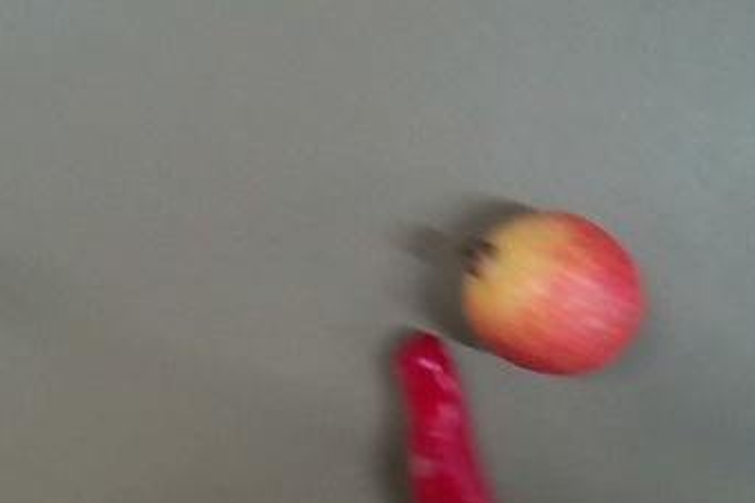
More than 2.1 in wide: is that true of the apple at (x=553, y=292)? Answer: yes
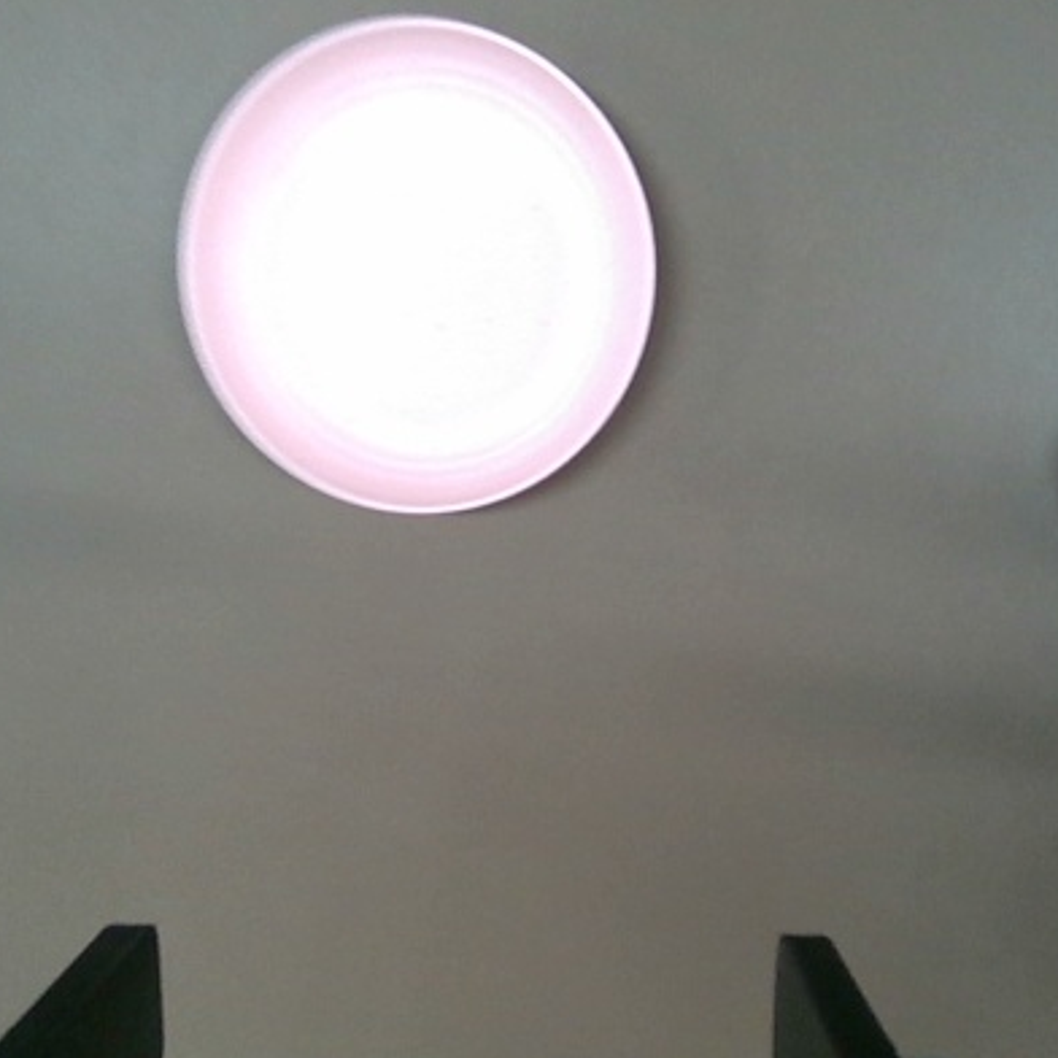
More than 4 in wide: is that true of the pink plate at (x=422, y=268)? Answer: yes
